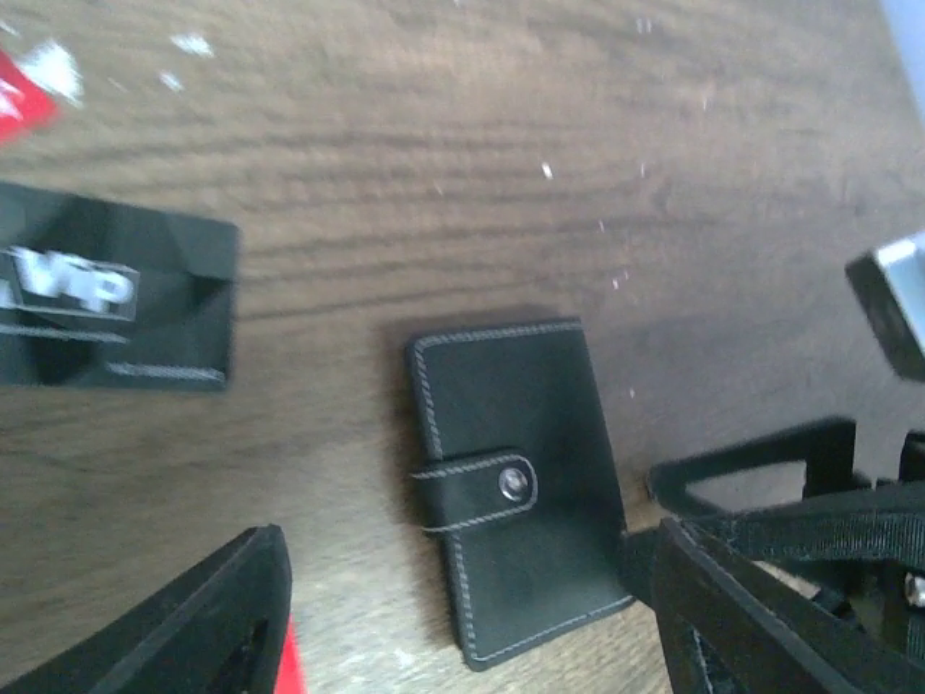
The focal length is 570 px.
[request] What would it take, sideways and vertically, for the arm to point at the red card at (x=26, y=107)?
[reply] 122 mm to the left, then 68 mm up
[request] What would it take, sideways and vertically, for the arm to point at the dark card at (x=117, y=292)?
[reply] 98 mm to the left, then 21 mm up
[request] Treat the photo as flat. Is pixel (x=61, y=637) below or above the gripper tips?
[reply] below
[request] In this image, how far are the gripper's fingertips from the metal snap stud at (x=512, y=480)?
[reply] 91 mm
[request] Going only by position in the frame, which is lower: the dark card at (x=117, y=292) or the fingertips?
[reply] the fingertips
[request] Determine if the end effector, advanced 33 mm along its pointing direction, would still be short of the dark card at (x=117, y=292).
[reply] yes
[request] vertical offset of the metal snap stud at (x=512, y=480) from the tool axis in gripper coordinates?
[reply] 44 mm down
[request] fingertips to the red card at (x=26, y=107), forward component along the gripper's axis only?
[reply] 96 mm
